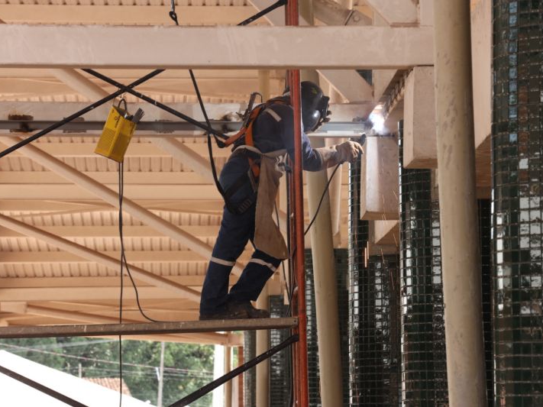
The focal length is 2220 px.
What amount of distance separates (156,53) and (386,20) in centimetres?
221

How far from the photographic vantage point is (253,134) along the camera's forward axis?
50.1ft

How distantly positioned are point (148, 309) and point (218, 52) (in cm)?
4242

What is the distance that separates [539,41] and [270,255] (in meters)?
4.06

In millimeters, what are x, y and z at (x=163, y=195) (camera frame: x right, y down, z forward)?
(-2069, -147, 42573)

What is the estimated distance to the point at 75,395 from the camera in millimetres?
32395

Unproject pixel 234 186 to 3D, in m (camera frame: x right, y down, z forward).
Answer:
(-0.25, -0.11, 15.15)

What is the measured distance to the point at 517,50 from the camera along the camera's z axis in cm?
1152

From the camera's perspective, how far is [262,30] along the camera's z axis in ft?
48.9

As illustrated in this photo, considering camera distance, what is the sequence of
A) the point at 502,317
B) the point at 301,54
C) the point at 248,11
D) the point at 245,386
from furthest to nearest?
the point at 245,386 > the point at 248,11 > the point at 301,54 > the point at 502,317

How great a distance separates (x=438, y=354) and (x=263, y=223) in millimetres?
2473

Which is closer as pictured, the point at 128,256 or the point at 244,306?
the point at 244,306

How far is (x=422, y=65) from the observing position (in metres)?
15.8

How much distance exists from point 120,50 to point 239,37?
0.81m

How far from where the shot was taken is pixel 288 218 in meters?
16.1

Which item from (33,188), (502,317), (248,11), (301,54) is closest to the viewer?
(502,317)

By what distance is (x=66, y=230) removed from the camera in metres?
49.1

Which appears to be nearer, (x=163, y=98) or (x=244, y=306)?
(x=244, y=306)

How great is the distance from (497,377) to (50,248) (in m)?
39.8

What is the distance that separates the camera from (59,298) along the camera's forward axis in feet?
171

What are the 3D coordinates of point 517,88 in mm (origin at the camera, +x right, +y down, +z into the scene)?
(1279, -600, 11533)

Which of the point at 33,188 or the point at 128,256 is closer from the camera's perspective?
the point at 33,188

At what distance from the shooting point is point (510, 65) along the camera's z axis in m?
11.6
